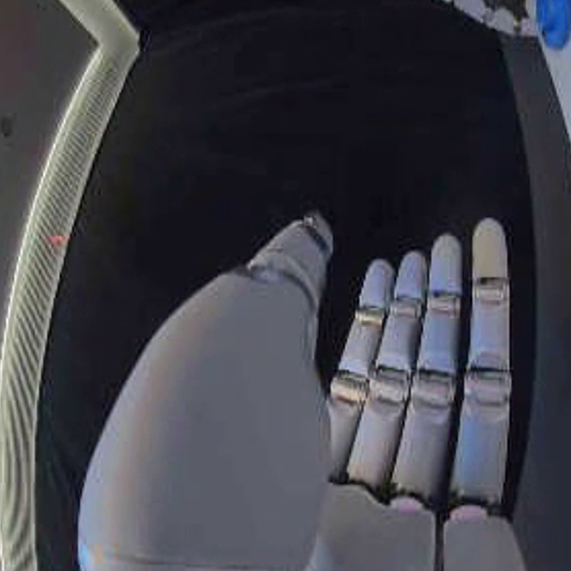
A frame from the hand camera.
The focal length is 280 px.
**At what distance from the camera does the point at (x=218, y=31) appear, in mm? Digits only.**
1036

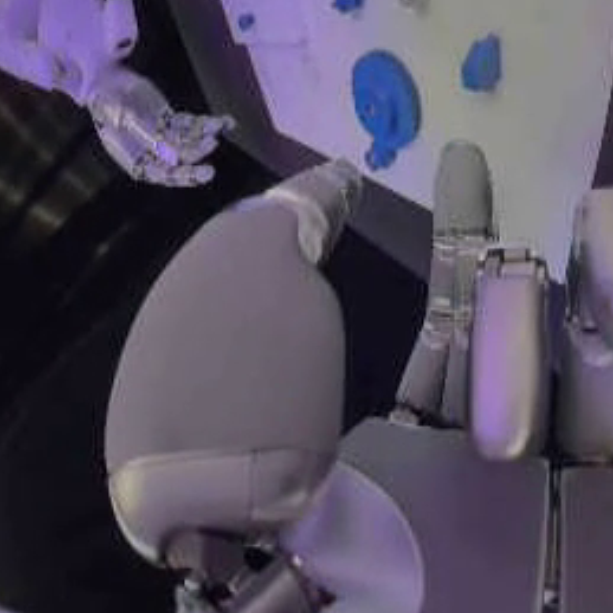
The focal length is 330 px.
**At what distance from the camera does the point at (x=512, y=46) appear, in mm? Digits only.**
109

